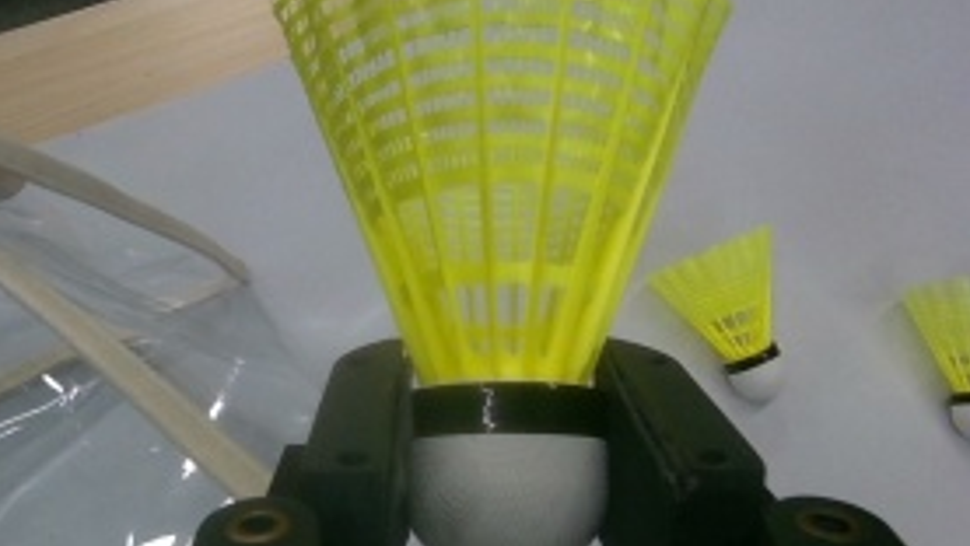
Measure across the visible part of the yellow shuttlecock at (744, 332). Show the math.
Physical size ≈ 7.7 cm
Endpoints: (708, 252), (771, 393)
Size in pixels = sqrt((771 - 708)^2 + (393 - 252)^2) = 154 px
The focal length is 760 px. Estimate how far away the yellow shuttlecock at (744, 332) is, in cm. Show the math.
Distance from the camera = focal length * physical size / size in pixels = 760 * 7.7 / 154 = 38.0 cm
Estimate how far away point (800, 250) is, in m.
0.43
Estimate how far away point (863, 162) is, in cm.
45.8
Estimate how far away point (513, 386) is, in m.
0.09
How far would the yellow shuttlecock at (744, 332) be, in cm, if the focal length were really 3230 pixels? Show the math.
Distance from the camera = focal length * physical size / size in pixels = 3230 * 7.7 / 154 = 161.5 cm
